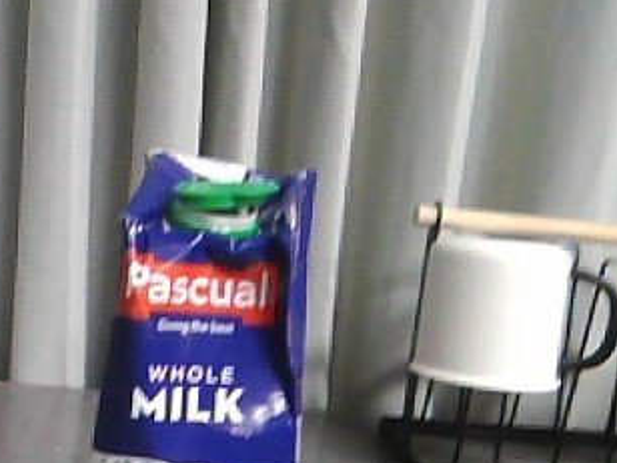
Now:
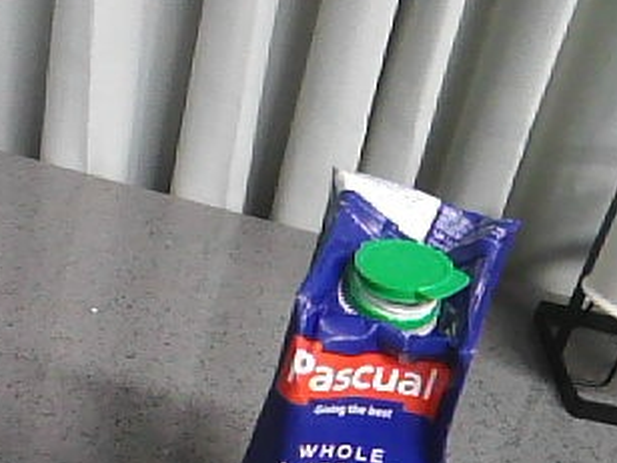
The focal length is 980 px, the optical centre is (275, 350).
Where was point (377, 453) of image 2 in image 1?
[228, 371]
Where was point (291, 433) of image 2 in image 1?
[139, 352]
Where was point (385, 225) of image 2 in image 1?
[199, 179]
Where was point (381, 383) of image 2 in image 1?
[218, 297]
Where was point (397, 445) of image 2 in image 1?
[246, 359]
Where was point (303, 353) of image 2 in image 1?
[137, 265]
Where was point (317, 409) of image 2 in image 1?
[160, 325]
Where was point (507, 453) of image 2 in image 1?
out of view
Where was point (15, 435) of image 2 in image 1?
out of view
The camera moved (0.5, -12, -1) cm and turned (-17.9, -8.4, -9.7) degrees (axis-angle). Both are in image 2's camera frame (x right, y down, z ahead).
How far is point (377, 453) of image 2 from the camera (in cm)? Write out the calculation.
In image 1: (228, 371)
Lens distortion: small
Without the rotation = (228, 371) rotated by (17.9, 8.4, 9.7) degrees = (398, 61)
Shift in y = 61 − 453 = -392 px
Pixels from centre = 61 − 350 = -289 px
Depth = (focal length × move down − pixels from centre × move ahead) ÷ shift = (980 × (-12) − (-289) × (-1)) ÷ (-392) = (-11760 − 289) ÷ (-392) = -12049 ÷ (-392) = 30.7 cm
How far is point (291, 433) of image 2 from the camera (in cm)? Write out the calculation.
In image 1: (139, 352)
Lens distortion: small
Without the rotation = (139, 352) rotated by (17.9, 8.4, 9.7) degrees = (309, 26)
Shift in y = 26 − 433 = -407 px
Pixels from centre = 26 − 350 = -324 px
Depth = (focal length × move down − pixels from centre × move ahead) ÷ shift = (980 × (-12) − (-324) × (-1)) ÷ (-407) = (-11760 − 324) ÷ (-407) = -12084 ÷ (-407) = 29.7 cm
